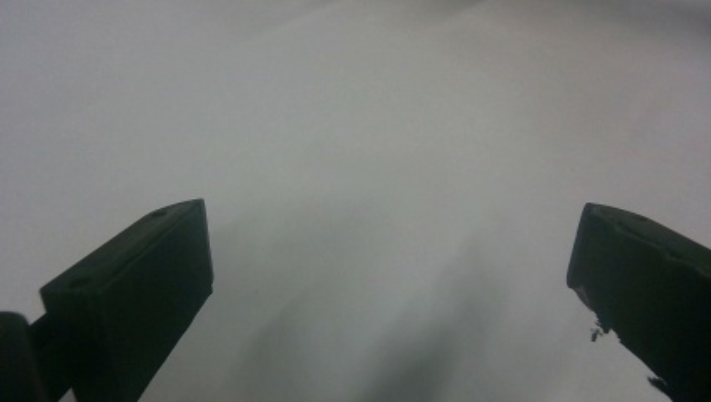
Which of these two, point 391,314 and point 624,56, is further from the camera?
point 624,56

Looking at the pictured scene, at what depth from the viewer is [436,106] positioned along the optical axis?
19.4 centimetres

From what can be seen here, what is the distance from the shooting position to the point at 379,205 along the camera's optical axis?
0.15 m

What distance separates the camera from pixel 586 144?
7.56 inches

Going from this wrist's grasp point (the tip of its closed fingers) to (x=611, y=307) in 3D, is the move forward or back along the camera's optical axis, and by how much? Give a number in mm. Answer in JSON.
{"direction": "back", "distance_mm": 35}

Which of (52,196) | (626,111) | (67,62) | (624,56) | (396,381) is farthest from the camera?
(624,56)

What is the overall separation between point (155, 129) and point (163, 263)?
114 mm

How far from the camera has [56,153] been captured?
0.486 feet

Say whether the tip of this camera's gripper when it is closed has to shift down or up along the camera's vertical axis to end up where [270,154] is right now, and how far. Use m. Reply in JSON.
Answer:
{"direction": "up", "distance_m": 0.028}

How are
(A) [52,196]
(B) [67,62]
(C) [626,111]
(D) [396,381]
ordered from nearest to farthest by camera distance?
(D) [396,381] < (A) [52,196] < (B) [67,62] < (C) [626,111]

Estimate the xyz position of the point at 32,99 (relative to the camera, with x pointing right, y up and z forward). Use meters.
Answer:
(-0.145, 0.046, 0.162)

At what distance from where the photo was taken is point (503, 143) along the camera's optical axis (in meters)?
0.18

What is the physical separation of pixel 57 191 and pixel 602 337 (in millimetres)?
213

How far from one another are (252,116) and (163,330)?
0.402ft

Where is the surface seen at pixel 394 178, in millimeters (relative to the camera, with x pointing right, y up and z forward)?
(17, 10, 163)

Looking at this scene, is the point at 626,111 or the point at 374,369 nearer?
the point at 374,369

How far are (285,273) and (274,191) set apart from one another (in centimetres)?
3.7

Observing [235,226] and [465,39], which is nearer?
[235,226]

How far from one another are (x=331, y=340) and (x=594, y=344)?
96 mm

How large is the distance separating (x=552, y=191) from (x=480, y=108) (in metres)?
0.06

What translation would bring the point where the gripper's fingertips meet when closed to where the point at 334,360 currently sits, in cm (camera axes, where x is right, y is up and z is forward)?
(-1.6, -4.4, 0.4)

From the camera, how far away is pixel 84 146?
0.497 feet

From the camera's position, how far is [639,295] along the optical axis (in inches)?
2.81

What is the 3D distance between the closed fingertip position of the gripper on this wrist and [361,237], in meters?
0.03

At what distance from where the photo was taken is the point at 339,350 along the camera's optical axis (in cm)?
12.0

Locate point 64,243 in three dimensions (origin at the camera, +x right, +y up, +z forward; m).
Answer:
(-0.103, -0.015, 0.128)

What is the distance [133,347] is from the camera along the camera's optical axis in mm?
61
